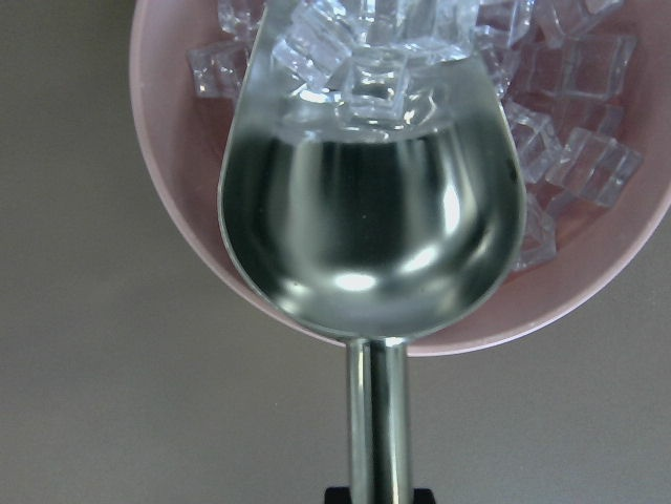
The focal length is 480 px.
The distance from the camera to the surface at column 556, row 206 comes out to 201 mm.
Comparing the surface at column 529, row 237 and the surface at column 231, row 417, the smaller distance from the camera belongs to the surface at column 529, row 237.
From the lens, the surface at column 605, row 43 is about 188 mm away.
